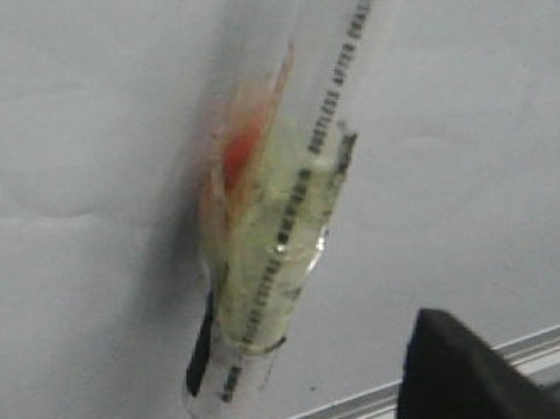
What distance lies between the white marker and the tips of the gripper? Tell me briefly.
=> 3.8 centimeters away.
